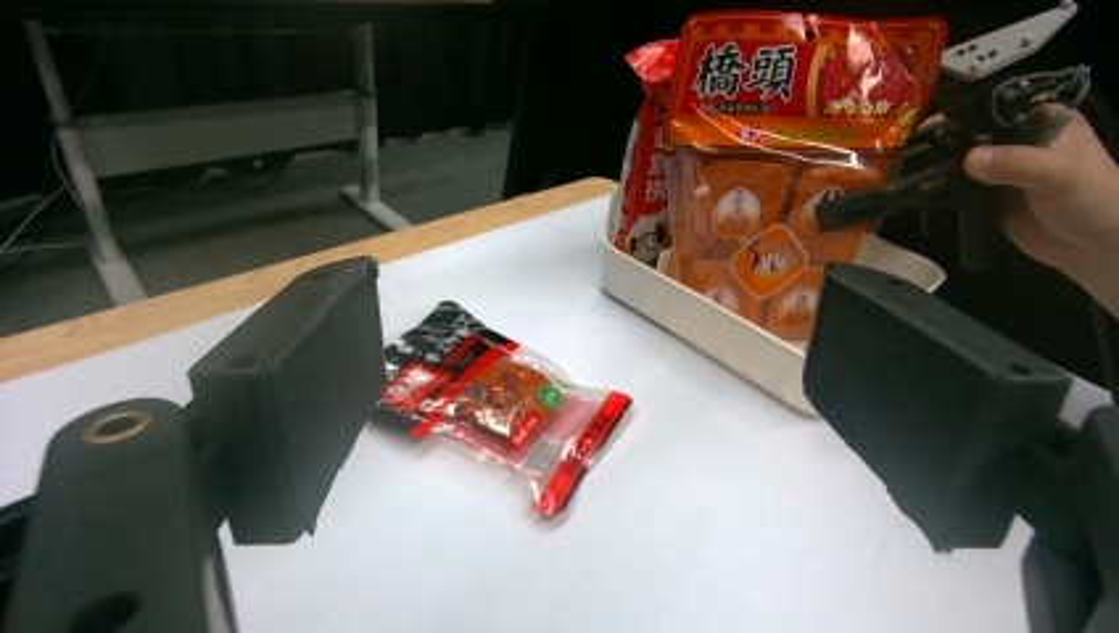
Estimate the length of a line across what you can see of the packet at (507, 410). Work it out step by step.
Actual size ≈ 15.4 cm
Opposite edges: (392, 344), (593, 460)
Size in the image = √((593 − 392)² + (460 − 344)²) = 232 px
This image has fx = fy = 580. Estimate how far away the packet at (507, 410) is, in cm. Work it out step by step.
Depth = focal length × actual size / size in the image = 580 × 15.4 / 232 = 38.5 cm
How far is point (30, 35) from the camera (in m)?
1.146
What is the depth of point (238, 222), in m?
1.792
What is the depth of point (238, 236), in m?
1.726
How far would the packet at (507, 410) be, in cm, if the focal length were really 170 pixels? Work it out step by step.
Depth = focal length × actual size / size in the image = 170 × 15.4 / 232 = 11.3 cm
